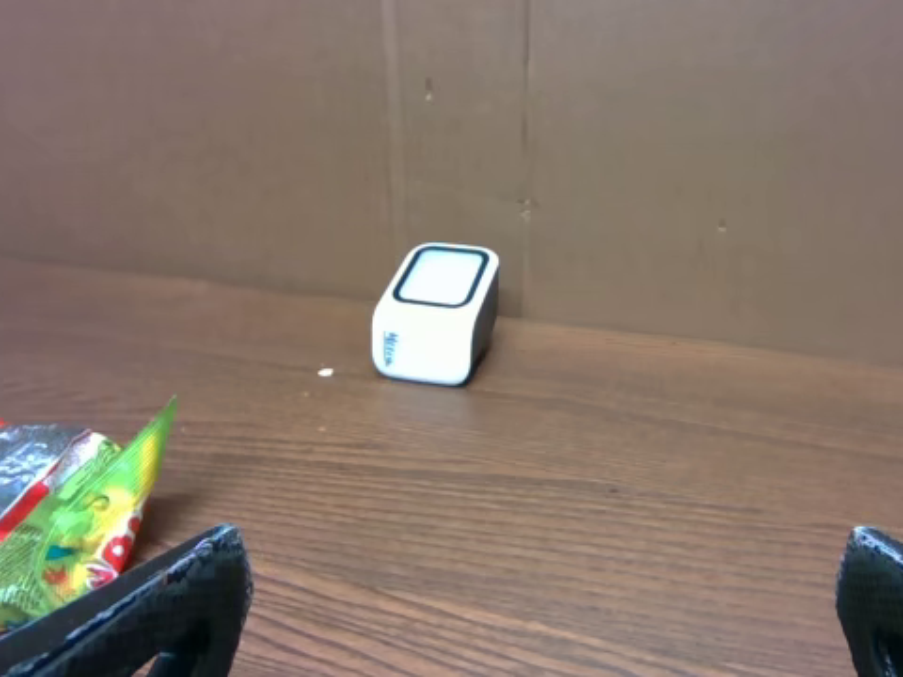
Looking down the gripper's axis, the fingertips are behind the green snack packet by 17 cm.
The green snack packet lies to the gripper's left.
